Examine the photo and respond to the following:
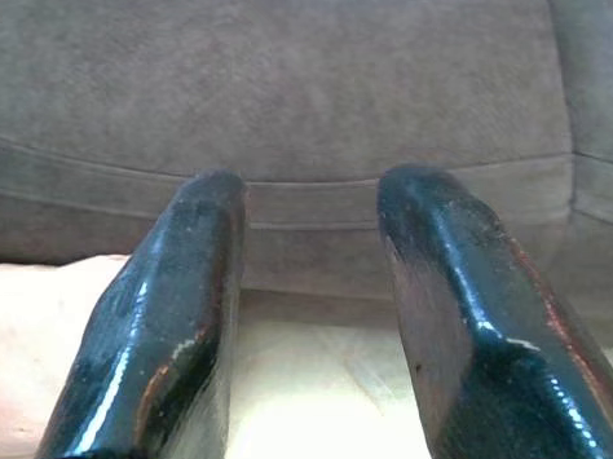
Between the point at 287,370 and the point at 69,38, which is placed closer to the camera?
the point at 69,38

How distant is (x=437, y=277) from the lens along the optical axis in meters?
0.072

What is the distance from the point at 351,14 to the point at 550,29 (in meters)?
0.162

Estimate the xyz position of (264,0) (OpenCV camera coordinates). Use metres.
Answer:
(-0.032, -0.170, 0.371)

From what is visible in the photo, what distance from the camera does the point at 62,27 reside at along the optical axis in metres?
0.356

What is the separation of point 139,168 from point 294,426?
0.415 metres

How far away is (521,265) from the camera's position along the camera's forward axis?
6.6cm

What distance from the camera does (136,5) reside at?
0.365 metres

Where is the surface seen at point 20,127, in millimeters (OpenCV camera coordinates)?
(-203, -72, 346)

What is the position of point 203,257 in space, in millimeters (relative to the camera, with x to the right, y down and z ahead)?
(-13, 3, 65)

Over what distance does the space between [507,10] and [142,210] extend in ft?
1.045

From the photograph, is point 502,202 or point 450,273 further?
point 502,202

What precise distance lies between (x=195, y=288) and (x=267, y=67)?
0.320 meters

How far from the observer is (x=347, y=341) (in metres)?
0.710

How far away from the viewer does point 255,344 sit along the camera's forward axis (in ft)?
2.294

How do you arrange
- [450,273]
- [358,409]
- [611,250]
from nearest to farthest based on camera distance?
[450,273], [611,250], [358,409]

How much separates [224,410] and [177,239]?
0.023 metres

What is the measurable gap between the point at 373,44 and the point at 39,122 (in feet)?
0.799

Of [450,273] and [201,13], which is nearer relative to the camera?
[450,273]

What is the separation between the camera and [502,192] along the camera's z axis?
1.234 feet

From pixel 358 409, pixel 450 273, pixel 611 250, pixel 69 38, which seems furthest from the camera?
pixel 358 409

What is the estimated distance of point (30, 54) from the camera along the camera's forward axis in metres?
0.350

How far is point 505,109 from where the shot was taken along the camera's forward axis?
37.3 centimetres
